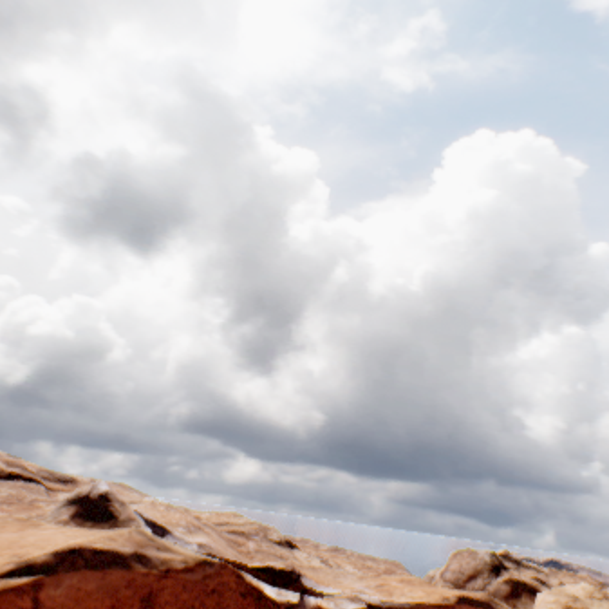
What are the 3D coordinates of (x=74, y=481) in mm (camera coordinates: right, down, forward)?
(-23870, 18043, 62299)

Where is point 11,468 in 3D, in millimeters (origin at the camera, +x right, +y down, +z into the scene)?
(-27435, 15084, 55986)

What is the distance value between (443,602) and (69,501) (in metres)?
22.5

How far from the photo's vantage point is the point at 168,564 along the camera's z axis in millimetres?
13427

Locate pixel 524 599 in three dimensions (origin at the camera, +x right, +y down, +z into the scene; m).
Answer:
(17.97, 23.69, 50.14)

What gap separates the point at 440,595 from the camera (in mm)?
37671

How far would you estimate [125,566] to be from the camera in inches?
491

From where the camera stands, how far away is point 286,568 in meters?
35.7

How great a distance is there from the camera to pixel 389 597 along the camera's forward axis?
37.4m

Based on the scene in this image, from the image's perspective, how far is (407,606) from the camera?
1376 inches

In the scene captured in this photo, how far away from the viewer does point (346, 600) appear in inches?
847

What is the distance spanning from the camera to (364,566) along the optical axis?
6825 cm

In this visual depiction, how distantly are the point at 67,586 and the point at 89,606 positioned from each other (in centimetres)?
61

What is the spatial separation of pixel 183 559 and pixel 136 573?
1487mm

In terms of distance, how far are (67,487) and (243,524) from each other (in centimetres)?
2148

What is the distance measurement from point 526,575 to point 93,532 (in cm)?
5319

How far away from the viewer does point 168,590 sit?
512 inches
